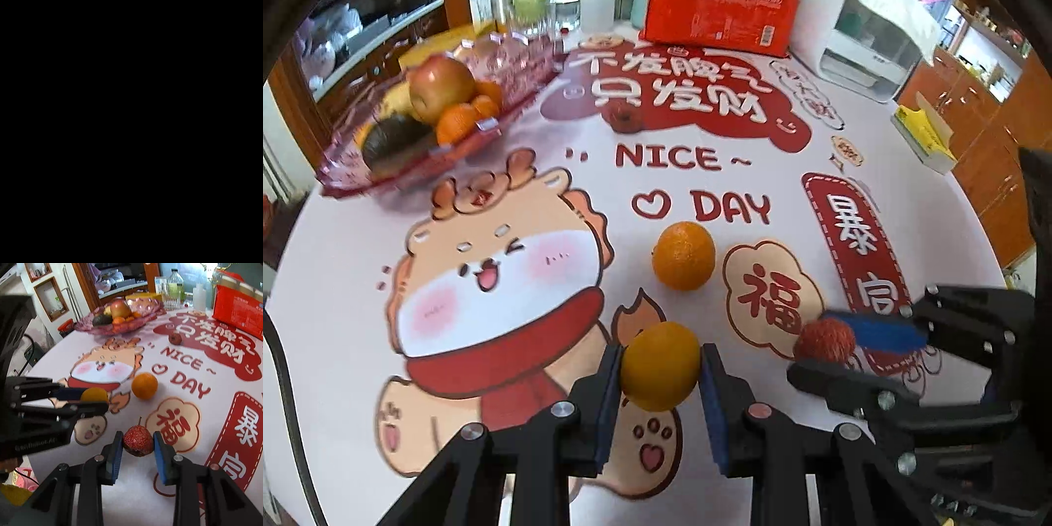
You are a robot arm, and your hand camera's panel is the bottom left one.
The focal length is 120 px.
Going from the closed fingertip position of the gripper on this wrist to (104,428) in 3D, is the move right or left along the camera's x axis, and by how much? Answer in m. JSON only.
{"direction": "left", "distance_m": 0.051}

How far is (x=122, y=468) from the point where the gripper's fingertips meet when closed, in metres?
0.063

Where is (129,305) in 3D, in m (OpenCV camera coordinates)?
(-0.014, -0.344, 0.386)

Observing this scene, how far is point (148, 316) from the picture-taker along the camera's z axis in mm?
244

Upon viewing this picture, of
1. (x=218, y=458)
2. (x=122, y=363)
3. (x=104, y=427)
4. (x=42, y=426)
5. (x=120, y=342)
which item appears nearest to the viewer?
(x=42, y=426)

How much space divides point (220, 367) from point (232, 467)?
189 mm

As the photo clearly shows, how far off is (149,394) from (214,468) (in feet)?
0.445

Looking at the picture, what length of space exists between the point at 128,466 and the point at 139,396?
101 millimetres

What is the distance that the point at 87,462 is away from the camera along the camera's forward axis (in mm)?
70

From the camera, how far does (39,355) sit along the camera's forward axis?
1132 mm

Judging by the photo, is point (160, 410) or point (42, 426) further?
point (160, 410)

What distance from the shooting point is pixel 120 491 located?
12.8cm

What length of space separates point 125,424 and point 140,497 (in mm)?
109

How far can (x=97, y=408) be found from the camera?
137mm

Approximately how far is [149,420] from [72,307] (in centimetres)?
158.8

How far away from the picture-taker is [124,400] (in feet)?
0.678

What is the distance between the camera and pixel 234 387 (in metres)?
0.171

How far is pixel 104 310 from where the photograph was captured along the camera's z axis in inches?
13.40

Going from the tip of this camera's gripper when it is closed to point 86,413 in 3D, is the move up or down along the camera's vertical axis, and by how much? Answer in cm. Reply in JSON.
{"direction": "up", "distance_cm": 2.6}

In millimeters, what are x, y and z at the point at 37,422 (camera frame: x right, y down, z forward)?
(-71, 19, 71)

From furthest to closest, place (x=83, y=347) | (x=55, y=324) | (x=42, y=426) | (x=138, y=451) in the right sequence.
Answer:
(x=55, y=324) > (x=83, y=347) > (x=138, y=451) > (x=42, y=426)

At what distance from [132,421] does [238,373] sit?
0.239 metres

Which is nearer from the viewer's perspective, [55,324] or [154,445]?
[154,445]

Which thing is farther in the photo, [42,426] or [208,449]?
[208,449]

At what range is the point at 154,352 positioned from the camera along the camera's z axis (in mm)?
260

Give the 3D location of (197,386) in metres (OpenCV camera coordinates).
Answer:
(0.113, -0.014, 0.190)

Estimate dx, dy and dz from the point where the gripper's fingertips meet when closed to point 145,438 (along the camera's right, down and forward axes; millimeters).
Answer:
(4, -7, -25)
